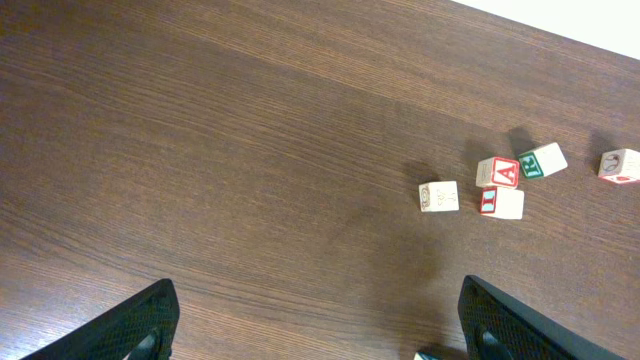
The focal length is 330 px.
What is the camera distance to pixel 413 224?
0.366 meters

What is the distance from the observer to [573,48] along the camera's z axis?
0.410 m

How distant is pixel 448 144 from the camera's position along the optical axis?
381 mm

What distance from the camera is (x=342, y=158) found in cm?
36.9

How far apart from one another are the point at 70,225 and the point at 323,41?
0.344m

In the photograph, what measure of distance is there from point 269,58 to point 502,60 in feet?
0.941

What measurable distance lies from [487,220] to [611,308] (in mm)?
176

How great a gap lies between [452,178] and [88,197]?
402mm

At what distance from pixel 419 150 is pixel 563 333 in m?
0.329

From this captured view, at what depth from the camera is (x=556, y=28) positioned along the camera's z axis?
0.404m

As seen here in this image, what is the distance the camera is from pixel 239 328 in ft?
1.109

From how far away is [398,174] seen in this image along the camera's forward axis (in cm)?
37.2

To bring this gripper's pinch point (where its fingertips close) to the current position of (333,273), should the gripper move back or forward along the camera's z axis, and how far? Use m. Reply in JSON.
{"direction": "forward", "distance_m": 0.257}

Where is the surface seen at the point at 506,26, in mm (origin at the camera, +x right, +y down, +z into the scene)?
(235, -195, 406)

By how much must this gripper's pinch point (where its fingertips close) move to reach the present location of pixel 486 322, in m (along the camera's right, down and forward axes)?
(0.042, 0.002, -0.015)

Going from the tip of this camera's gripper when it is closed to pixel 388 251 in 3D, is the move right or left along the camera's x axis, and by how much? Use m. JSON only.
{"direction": "right", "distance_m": 0.076}

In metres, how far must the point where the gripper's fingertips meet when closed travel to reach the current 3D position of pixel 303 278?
0.265

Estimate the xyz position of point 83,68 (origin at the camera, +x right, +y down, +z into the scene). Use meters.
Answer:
(-0.266, -0.126, 0.360)

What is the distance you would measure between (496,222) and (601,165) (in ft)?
0.500

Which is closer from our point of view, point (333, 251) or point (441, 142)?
point (333, 251)

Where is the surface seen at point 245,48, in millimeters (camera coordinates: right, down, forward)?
(-88, -154, 377)

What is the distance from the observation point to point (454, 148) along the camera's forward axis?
1.251 ft

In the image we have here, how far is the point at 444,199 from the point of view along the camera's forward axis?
34.0 centimetres

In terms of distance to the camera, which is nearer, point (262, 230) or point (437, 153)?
point (262, 230)

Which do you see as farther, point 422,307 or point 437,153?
point 437,153
